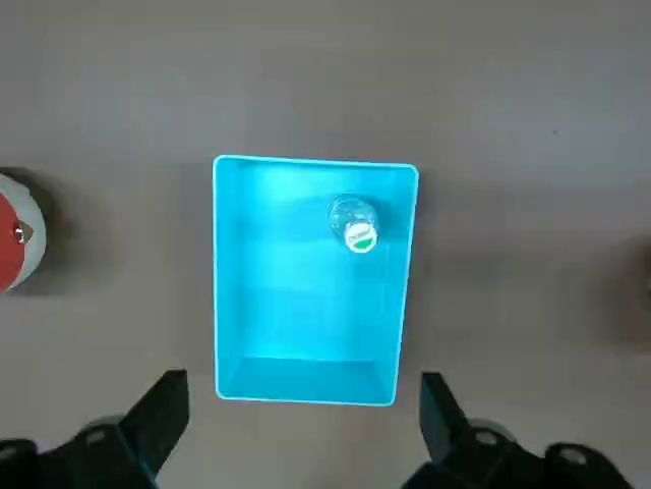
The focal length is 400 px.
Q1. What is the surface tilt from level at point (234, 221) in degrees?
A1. approximately 83°

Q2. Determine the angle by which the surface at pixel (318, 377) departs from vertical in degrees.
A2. approximately 5°

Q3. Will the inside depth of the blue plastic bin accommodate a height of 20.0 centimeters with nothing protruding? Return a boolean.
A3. false

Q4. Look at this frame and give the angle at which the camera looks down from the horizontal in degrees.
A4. approximately 78°

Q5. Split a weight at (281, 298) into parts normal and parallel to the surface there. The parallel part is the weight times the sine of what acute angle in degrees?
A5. approximately 1°

